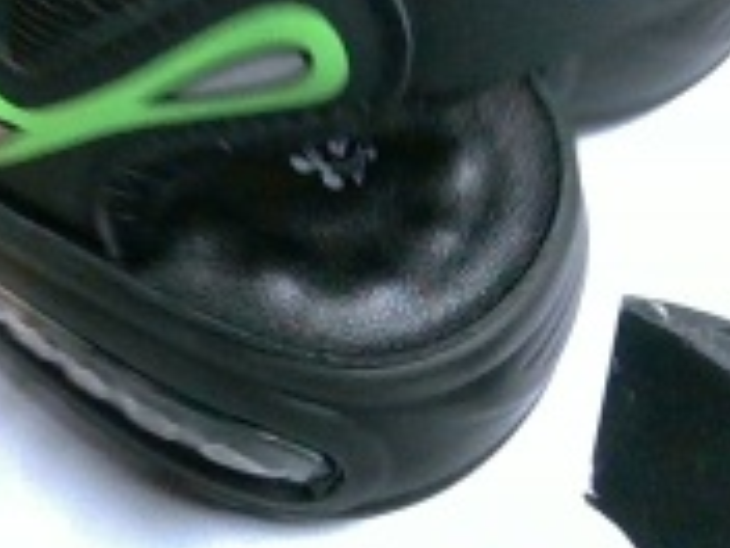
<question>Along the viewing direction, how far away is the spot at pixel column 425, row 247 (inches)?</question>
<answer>4.4 inches</answer>
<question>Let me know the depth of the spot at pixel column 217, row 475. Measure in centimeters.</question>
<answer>11.5 centimeters</answer>
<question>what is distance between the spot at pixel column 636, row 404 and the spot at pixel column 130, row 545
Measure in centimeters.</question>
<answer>6.5 centimeters</answer>
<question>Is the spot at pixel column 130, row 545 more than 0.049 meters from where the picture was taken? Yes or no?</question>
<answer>yes</answer>
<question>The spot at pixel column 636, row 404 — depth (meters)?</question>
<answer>0.095 meters</answer>
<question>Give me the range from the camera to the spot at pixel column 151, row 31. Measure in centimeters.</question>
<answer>8.9 centimeters</answer>
